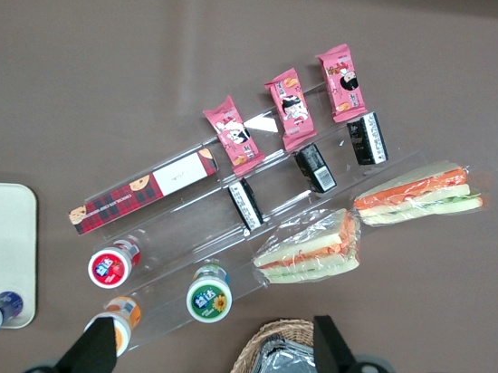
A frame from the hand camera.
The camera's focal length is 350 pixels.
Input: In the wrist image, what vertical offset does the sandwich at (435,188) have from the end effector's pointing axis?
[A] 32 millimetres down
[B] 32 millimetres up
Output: [B] 32 millimetres up
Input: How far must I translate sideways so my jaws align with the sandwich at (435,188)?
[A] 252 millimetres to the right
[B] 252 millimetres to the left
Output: [A] 252 millimetres to the right
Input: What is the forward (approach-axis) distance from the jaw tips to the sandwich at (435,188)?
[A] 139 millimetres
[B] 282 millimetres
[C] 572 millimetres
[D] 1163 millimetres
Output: [B] 282 millimetres
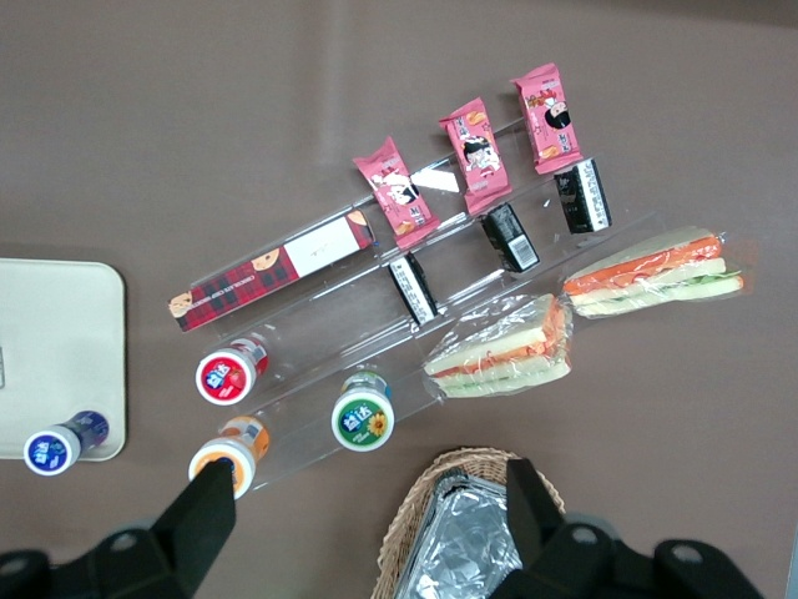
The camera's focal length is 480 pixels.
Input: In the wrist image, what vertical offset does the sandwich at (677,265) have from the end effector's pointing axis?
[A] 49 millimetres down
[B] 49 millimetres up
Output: [B] 49 millimetres up
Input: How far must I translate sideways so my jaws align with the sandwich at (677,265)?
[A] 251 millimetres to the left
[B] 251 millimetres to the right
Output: [B] 251 millimetres to the right
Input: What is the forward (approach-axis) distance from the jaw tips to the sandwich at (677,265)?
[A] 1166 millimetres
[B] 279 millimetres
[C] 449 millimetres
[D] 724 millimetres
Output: [B] 279 millimetres
